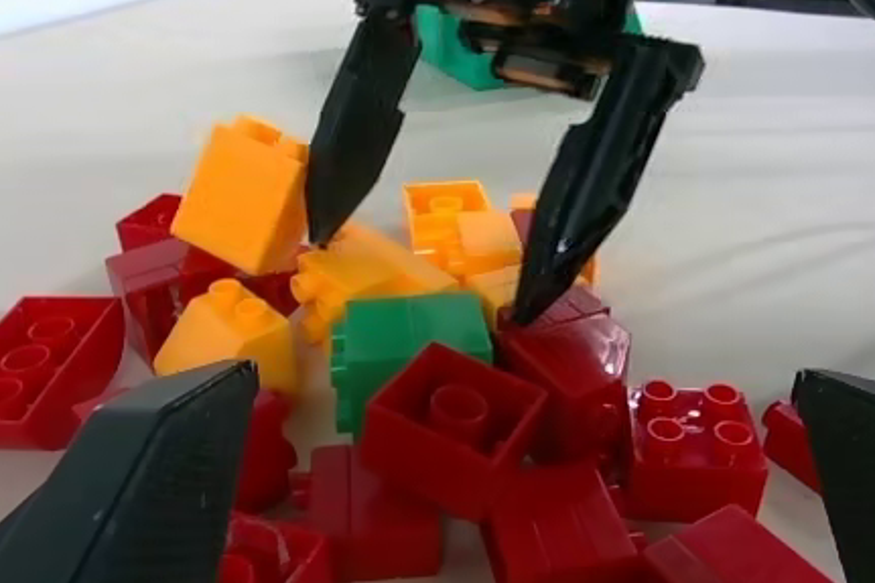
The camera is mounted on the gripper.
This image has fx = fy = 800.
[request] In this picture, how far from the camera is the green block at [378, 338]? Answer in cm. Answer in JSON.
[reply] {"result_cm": 20.2}
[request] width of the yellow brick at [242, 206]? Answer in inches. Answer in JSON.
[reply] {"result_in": 1.4}
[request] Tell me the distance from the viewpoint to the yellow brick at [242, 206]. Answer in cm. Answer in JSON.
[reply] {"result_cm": 22.9}
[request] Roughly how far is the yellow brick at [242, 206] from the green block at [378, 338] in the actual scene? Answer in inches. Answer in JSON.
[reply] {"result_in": 2.5}
